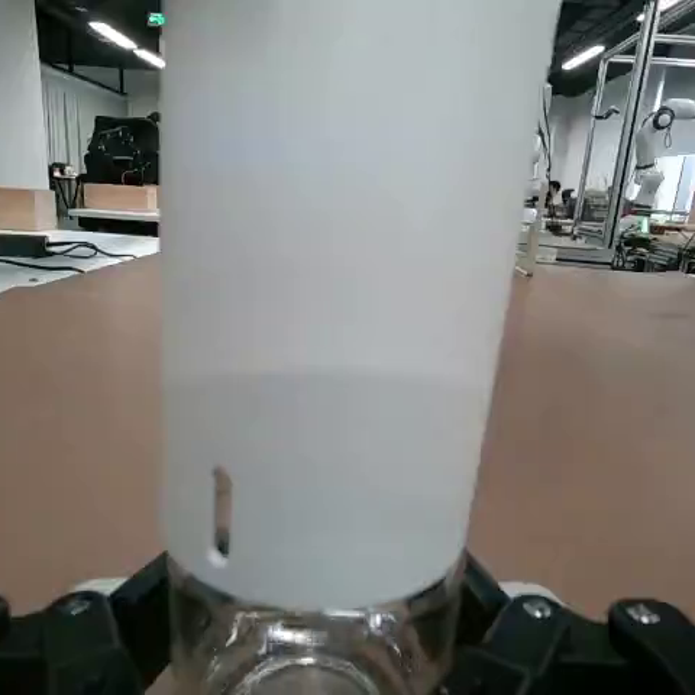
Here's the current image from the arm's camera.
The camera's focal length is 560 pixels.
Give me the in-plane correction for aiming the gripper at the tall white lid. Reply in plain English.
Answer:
7 millimetres right and 69 millimetres up should do it.
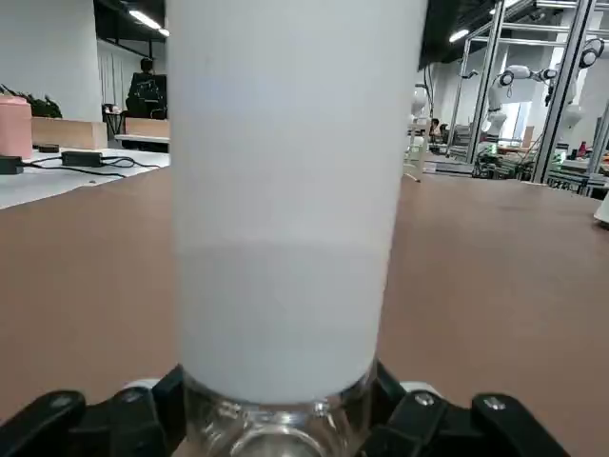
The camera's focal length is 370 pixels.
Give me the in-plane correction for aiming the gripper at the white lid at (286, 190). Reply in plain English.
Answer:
5 millimetres right and 69 millimetres up should do it.
